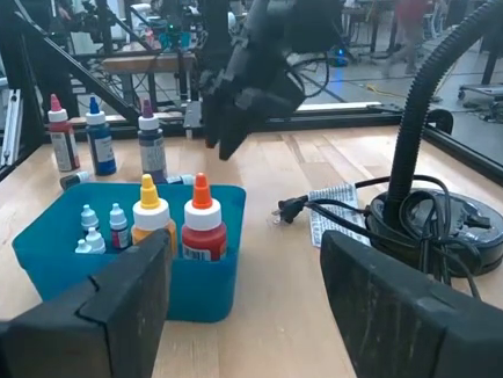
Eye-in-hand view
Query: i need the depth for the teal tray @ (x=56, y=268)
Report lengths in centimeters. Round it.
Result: 28 cm
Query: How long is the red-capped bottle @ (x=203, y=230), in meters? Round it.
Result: 0.06 m
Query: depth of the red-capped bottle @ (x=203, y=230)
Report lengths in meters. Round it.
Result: 0.27 m
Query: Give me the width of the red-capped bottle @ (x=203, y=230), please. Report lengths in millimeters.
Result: 26 mm
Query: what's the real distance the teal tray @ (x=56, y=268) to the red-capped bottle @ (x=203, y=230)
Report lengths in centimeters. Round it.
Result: 12 cm
